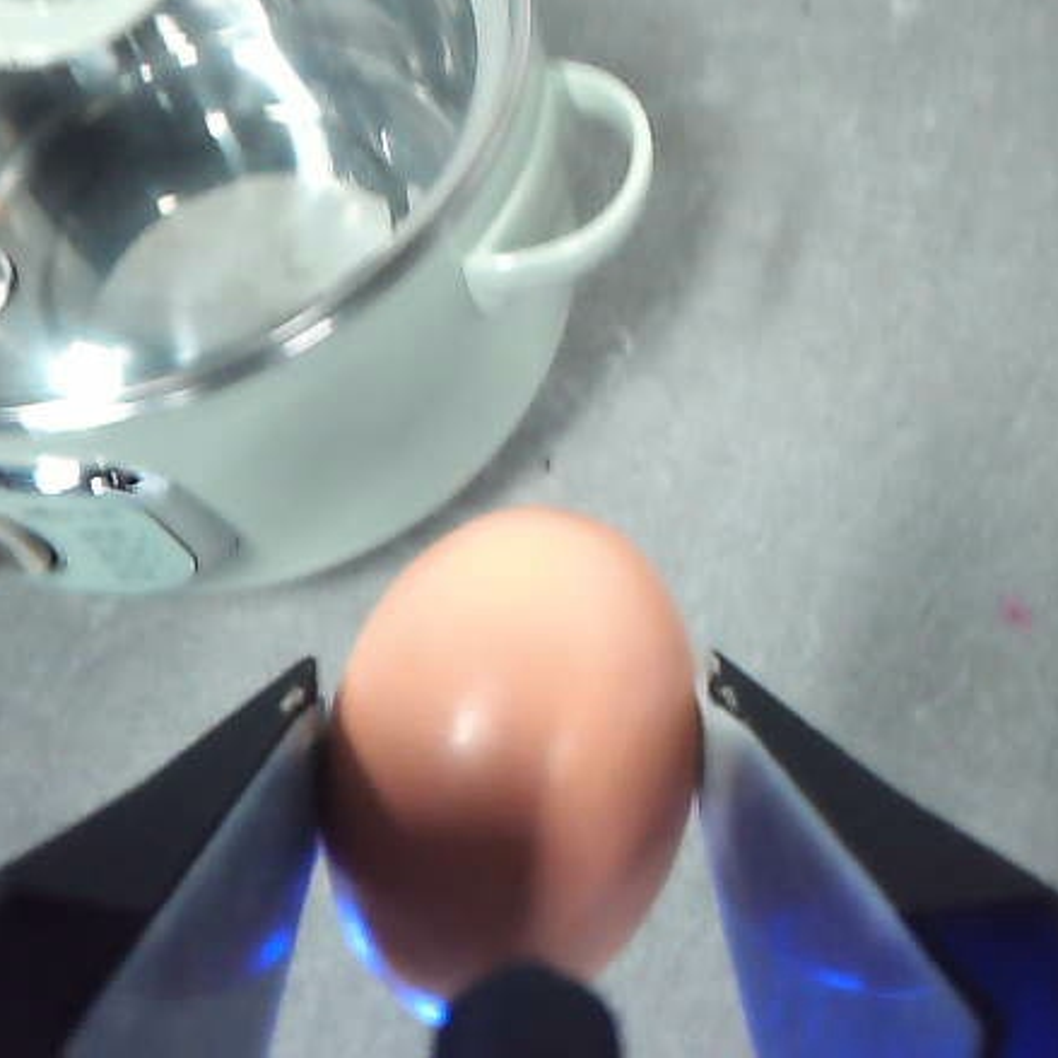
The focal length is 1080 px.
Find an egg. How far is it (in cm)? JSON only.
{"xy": [509, 770], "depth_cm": 10.5}
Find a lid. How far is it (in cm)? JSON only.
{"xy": [75, 160], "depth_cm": 41.4}
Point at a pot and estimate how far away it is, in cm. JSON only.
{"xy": [150, 220], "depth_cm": 42.4}
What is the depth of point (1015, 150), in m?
0.42
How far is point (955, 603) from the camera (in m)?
0.35
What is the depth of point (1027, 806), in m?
0.32
